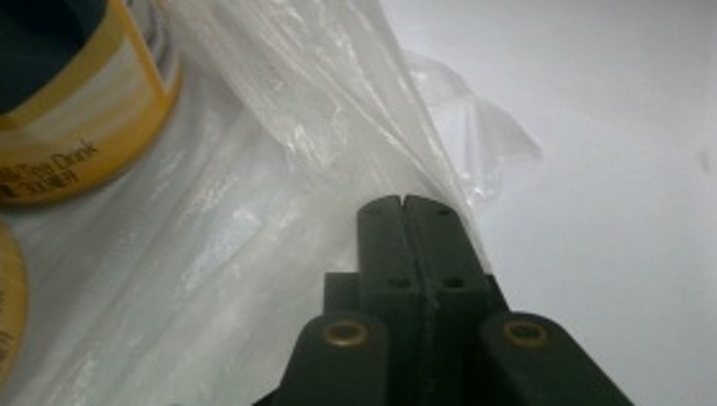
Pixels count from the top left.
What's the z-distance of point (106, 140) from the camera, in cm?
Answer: Depth: 11.1 cm.
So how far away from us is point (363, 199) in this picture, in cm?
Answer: Around 10.2 cm.
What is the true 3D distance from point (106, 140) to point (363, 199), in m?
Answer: I'd say 0.054 m.
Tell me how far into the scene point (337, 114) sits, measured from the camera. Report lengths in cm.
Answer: About 11.4 cm from the camera.
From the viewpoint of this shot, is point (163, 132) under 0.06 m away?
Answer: No.
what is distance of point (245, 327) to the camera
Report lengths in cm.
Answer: The depth is 8.9 cm.
